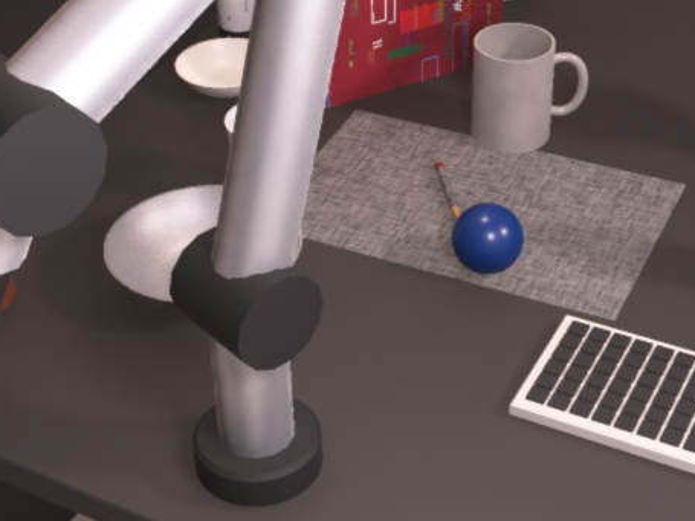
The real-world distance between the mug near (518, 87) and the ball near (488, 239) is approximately 0.2m.
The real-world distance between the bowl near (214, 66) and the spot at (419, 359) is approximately 0.6m.
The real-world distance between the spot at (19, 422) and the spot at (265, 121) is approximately 0.4m.
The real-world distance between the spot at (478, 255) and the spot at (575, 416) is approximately 0.2m.
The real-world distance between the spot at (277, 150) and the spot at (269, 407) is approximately 0.2m.
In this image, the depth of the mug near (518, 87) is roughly 1.5m.
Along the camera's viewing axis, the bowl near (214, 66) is 1.7m out.
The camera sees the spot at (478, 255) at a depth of 1.4m.
